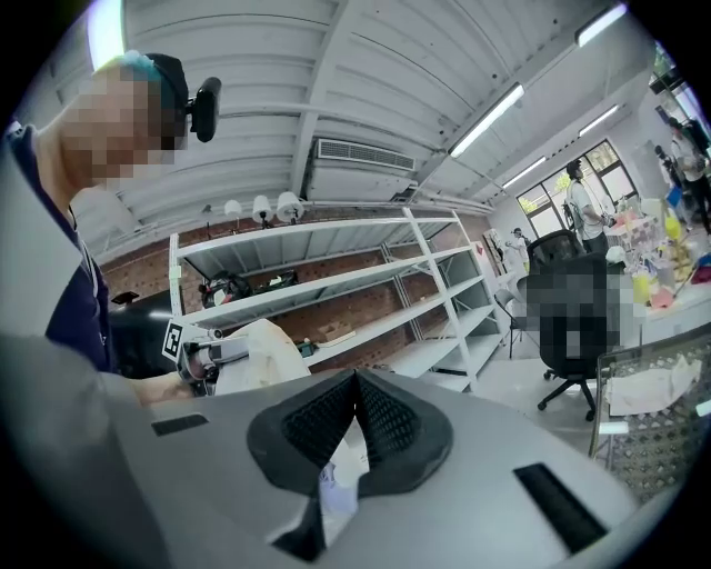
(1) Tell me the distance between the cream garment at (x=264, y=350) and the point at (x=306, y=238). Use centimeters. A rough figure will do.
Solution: 121 centimeters
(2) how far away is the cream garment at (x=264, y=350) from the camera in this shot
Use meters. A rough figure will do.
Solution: 0.19 meters
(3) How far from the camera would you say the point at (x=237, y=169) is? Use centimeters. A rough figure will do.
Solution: 131 centimeters
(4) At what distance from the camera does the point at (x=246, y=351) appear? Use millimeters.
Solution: 199 millimeters
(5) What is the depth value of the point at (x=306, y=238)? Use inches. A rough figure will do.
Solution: 50 inches
